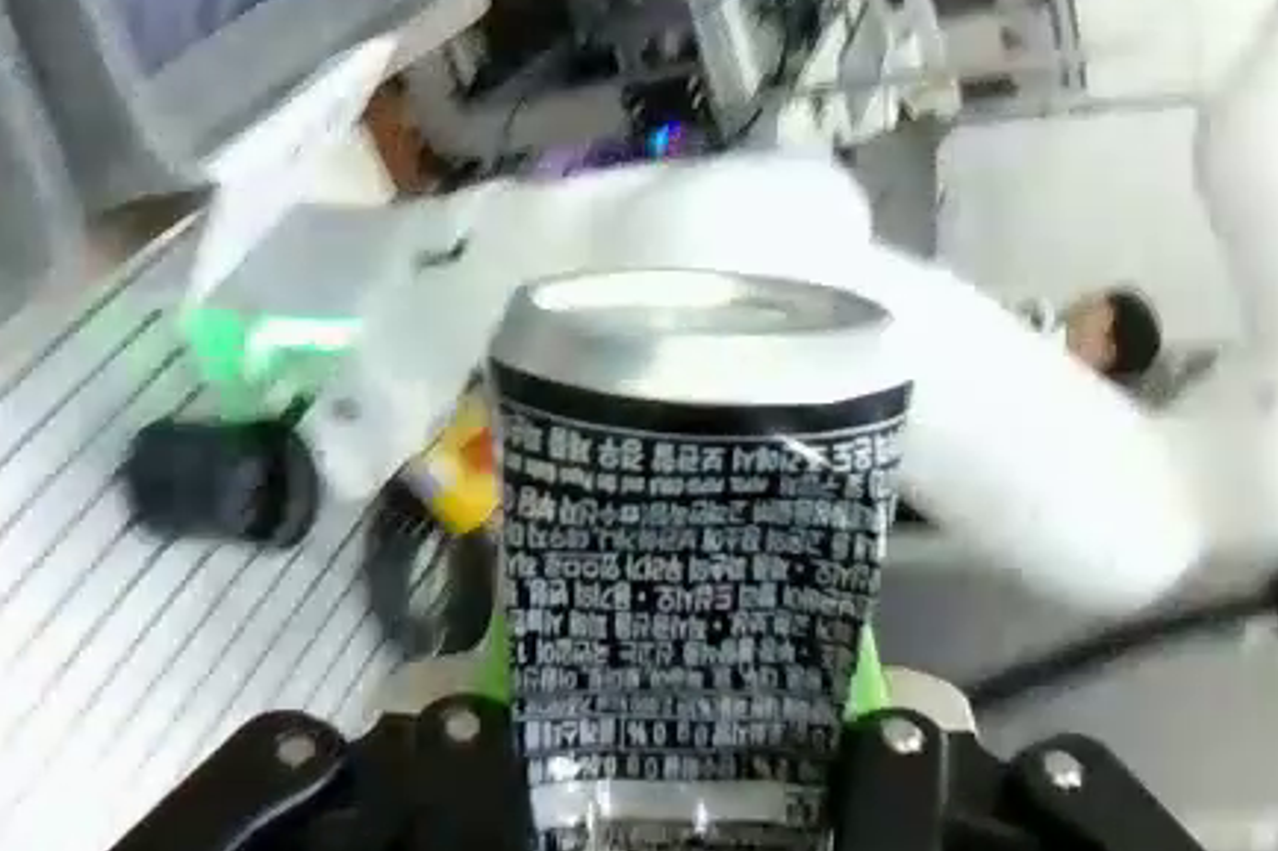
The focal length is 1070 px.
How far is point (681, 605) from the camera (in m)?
0.107
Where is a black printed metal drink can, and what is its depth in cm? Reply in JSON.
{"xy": [699, 428], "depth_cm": 10.2}
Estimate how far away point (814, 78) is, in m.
1.841
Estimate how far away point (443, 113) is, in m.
1.962
